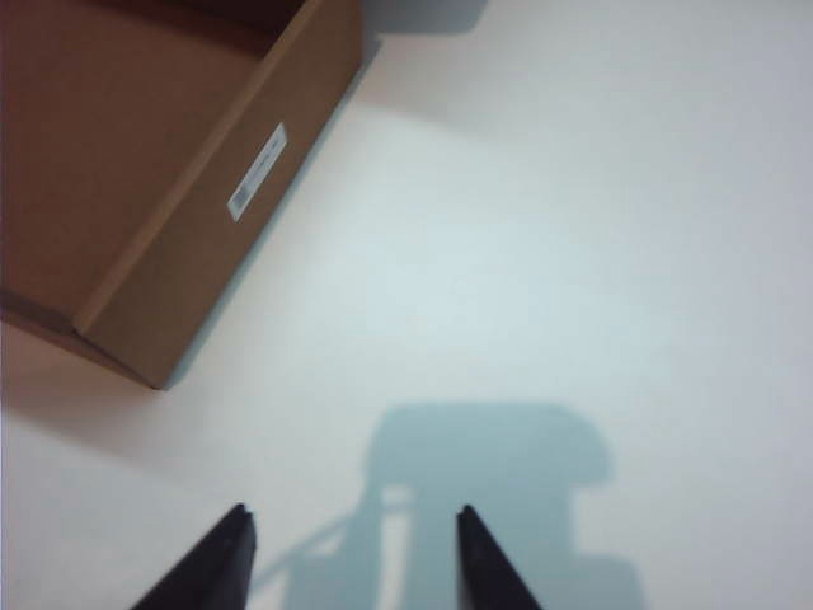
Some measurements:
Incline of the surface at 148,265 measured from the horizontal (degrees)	90
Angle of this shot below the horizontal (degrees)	67
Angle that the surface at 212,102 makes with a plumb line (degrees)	89
